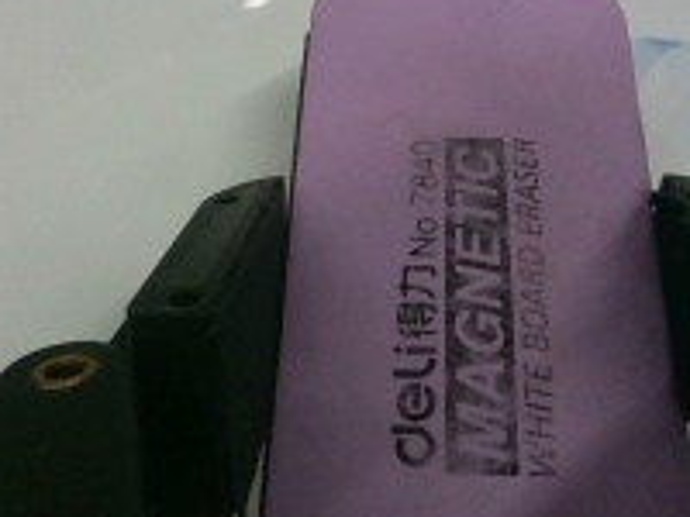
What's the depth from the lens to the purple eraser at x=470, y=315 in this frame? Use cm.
Estimated at 8.3 cm.
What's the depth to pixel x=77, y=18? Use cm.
Roughly 15.6 cm.
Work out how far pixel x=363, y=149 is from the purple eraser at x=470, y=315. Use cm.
Close to 2.5 cm.
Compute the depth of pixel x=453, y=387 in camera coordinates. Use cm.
Estimated at 8.1 cm.
